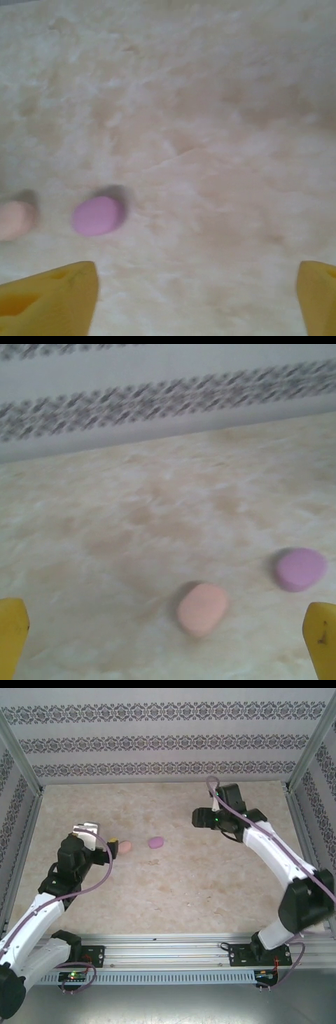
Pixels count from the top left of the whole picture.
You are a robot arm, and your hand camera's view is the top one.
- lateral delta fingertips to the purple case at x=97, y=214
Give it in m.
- 0.108m left.
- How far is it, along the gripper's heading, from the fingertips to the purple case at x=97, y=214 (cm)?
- 18.2cm.
